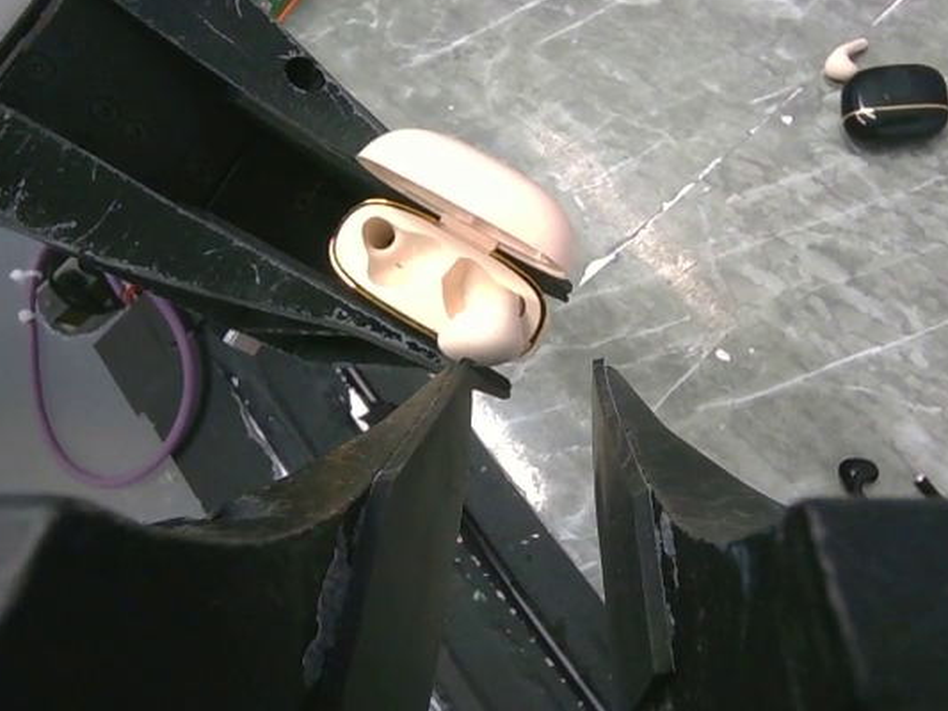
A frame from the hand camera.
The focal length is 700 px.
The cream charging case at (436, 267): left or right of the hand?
left

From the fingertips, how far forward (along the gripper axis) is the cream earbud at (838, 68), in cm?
27.1 centimetres

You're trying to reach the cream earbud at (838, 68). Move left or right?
right

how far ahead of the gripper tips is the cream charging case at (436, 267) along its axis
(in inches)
1.0 inches

